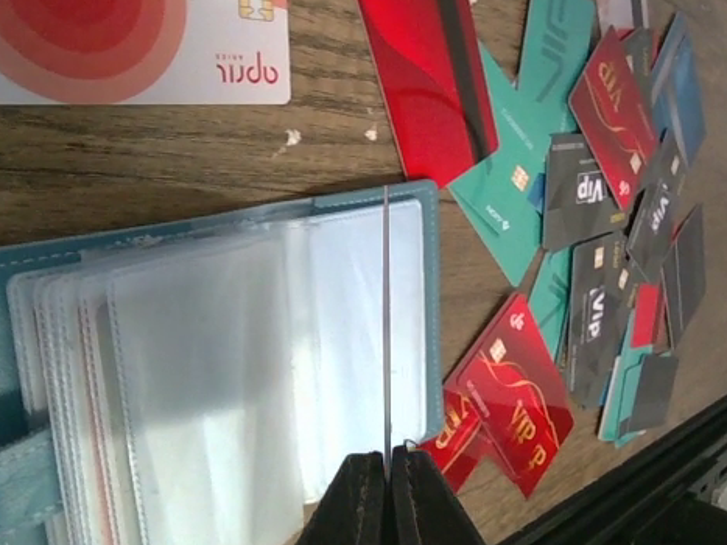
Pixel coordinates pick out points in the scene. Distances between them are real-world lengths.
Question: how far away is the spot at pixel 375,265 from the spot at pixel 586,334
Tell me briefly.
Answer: Best guess: 18.0 cm.

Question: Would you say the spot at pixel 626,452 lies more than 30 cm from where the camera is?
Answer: yes

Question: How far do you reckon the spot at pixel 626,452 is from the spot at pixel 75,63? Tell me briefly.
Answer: They're about 41.7 cm apart.

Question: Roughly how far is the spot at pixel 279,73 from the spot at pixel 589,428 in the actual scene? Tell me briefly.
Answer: About 29.8 cm apart.

